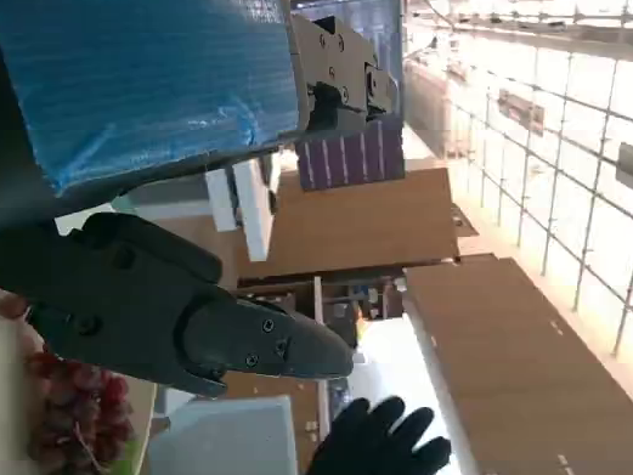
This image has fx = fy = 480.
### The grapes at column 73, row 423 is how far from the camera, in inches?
approx. 13.4 inches

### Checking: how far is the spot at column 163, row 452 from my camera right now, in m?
approx. 1.187 meters

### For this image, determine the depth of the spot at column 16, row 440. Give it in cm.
approx. 32.4 centimeters

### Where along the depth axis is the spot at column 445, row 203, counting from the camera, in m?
approx. 3.623 meters

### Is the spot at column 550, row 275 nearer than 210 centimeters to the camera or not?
no

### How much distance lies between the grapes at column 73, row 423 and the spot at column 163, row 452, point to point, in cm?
approx. 96.6 centimeters

